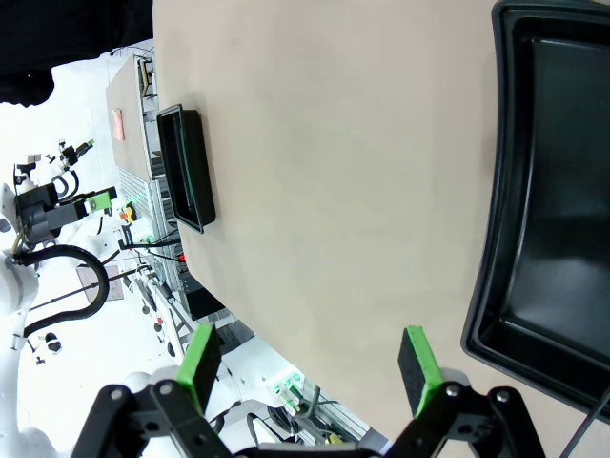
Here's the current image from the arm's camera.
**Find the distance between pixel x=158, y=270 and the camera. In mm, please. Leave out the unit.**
1781

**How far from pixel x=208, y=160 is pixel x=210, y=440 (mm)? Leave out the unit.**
437

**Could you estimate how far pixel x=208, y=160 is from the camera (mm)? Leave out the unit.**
462

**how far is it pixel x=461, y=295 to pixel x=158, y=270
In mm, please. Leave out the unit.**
1828

